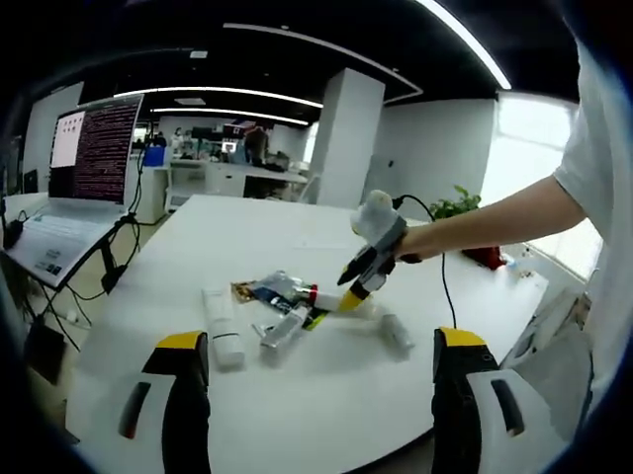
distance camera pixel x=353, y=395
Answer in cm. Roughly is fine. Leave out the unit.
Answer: 22
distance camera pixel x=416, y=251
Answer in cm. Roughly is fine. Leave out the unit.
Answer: 30
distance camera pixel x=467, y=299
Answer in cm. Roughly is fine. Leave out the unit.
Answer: 52
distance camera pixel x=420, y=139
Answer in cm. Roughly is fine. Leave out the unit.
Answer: 285
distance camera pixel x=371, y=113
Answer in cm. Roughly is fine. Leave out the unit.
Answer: 275
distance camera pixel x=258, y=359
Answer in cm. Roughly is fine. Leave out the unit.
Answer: 25
